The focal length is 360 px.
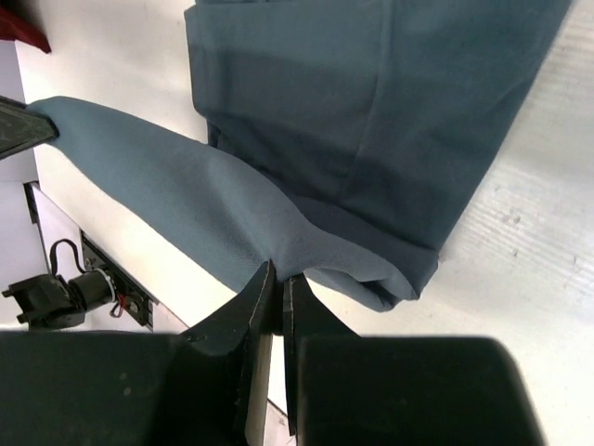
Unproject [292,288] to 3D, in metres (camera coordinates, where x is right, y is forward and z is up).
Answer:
(-0.001, 0.108, -0.018)

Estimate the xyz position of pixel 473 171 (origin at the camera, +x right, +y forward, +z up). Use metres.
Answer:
(0.111, 0.227, 0.036)

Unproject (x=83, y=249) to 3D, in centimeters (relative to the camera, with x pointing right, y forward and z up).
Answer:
(-40.0, 67.7, -3.9)

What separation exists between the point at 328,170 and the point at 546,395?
8.70 inches

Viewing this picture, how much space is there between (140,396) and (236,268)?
14.1 centimetres

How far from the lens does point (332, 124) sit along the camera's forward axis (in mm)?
275

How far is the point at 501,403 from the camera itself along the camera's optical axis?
0.029 metres

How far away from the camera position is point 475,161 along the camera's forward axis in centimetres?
22.4

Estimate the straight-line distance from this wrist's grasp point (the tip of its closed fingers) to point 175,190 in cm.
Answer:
7.9

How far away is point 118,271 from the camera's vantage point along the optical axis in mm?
613

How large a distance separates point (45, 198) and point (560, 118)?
840mm

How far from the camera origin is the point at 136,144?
210mm

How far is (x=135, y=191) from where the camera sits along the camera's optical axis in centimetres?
20.7

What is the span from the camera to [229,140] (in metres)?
0.346

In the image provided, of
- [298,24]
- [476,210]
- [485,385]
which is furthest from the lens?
[298,24]

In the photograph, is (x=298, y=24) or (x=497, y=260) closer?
(x=497, y=260)

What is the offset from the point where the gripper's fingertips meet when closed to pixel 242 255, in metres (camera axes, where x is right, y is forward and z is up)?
(-0.018, 0.016, 0.005)

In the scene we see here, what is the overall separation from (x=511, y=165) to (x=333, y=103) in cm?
12.7

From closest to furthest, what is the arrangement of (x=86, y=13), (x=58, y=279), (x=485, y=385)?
(x=485, y=385), (x=86, y=13), (x=58, y=279)

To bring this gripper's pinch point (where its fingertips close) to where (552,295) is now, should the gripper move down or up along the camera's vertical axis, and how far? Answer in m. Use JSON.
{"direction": "down", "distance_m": 0.025}

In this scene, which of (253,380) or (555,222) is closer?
(253,380)

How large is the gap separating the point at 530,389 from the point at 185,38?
41.4cm

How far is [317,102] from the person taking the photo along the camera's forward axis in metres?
0.277

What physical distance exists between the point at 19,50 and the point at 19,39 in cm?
6.6

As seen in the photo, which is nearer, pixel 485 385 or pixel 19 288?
pixel 485 385

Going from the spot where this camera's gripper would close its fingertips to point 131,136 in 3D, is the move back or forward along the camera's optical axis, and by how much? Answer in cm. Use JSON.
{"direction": "forward", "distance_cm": 6.5}

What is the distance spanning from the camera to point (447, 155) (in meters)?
0.232
